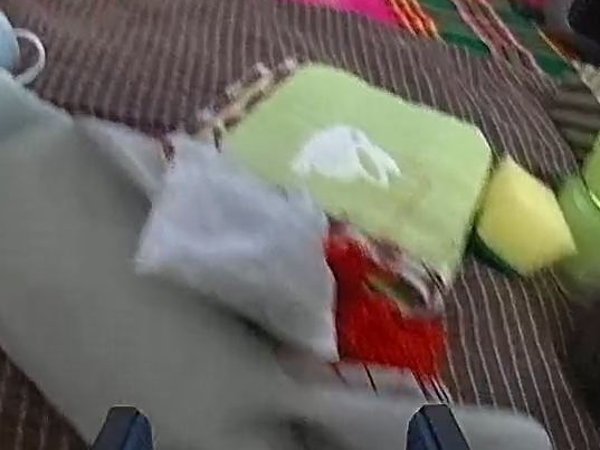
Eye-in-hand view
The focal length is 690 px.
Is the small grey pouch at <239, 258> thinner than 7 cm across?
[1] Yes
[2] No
[1]
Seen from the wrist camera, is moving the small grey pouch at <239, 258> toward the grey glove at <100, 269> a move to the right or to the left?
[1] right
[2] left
[2]
